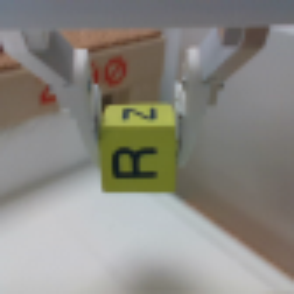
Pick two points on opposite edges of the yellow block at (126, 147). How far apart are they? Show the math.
Real size ≈ 4.0 cm
Opposite edges: (99, 147), (176, 147)
Apparent size = 176 - 99 = 77 px
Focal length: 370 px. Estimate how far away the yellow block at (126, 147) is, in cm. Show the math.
Depth = focal length · real size / apparent size = 370 · 4.0 / 77 = 19.2 cm
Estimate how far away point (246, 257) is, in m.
0.253
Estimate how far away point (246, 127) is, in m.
0.281
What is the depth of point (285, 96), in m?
0.250
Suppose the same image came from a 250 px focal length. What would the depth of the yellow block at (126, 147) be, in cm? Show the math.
Depth = focal length · real size / apparent size = 250 · 4.0 / 77 = 13.0 cm
